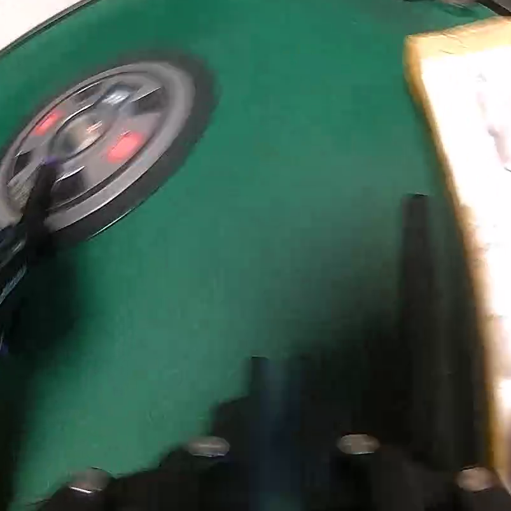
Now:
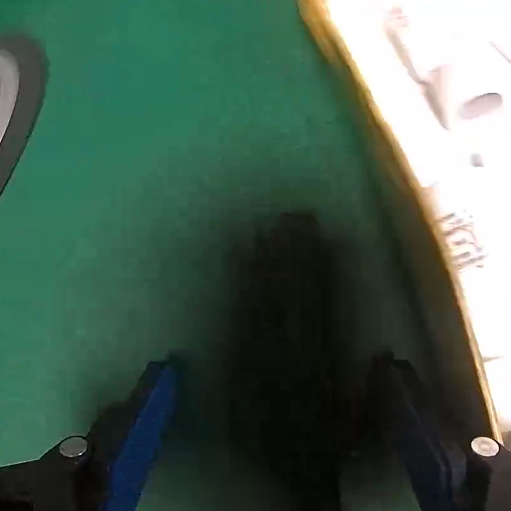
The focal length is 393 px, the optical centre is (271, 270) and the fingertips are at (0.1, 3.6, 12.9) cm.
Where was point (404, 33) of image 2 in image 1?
[484, 94]
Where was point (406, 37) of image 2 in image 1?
[485, 97]
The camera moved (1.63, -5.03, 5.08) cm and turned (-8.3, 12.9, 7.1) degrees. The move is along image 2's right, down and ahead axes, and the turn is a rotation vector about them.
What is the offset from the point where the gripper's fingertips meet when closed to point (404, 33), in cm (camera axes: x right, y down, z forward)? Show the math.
Match in image 1: (484, 94)
Lens distortion: too large to triangulate
Estimated depth ≈ 13.9 cm
Right of the camera ≈ 5.7 cm
Down from the camera ≈ -10.2 cm
From the fingertips = (right, down, depth) - fingertips = (5.7, -10.2, 13.9) - (0.1, 3.6, 12.9) = (5.6, -13.8, 1.0) cm
Between the fingers? no
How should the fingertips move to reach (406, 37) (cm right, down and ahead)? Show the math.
Match in image 1: (485, 97)
Lens distortion: too large to triangulate
Estimated depth ≈ 13.8 cm
Right of the camera ≈ 5.7 cm
Down from the camera ≈ -9.9 cm
From the fingertips = (right, down, depth) - fingertips = (5.7, -9.9, 13.8) - (0.1, 3.6, 12.9) = (5.6, -13.5, 0.9) cm
Between the fingers? no
